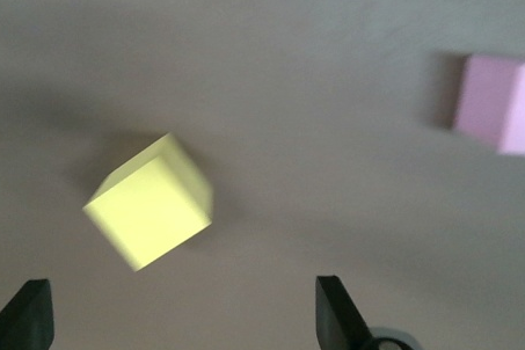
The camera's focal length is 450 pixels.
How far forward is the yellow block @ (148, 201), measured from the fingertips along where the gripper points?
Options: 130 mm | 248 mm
130 mm
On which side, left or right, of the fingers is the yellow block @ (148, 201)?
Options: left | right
left
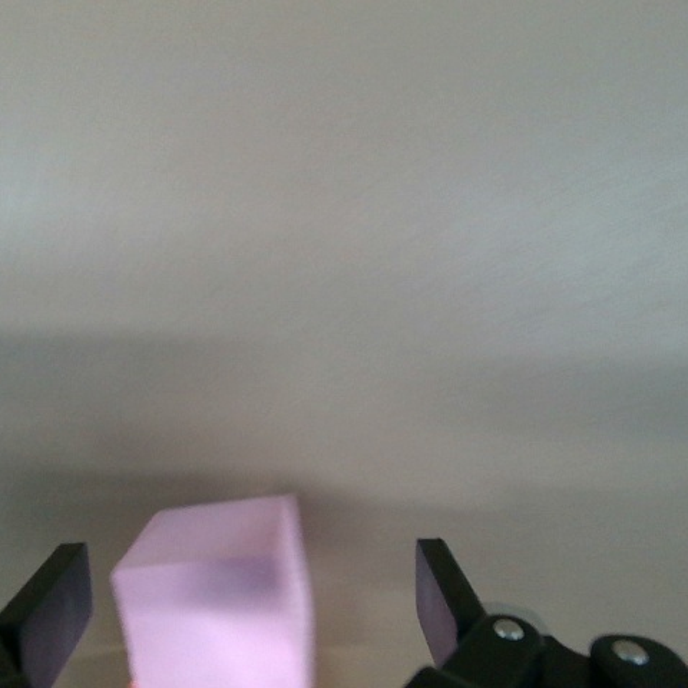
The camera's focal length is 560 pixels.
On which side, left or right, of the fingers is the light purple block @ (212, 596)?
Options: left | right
left
